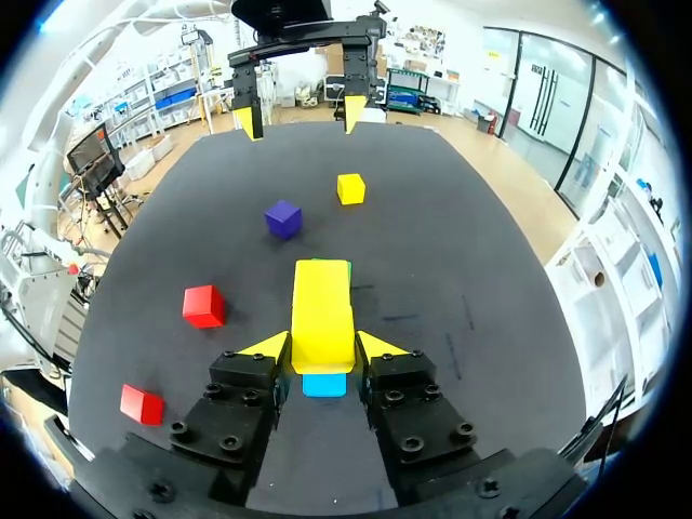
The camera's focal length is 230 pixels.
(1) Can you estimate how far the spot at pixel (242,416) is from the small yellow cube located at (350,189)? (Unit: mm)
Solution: Around 279 millimetres.
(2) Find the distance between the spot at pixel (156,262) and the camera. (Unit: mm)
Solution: Around 240 millimetres.
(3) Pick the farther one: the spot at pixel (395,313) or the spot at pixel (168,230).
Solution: The spot at pixel (168,230).
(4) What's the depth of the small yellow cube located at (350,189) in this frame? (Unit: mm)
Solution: Around 292 millimetres.
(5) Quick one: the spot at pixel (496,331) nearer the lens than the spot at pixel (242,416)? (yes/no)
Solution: No.
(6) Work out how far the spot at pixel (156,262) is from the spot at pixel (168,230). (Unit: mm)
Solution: Around 60 millimetres.
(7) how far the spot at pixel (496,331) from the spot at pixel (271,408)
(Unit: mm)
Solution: Around 234 millimetres.
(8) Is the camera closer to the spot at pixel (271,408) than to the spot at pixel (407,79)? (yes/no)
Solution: Yes.
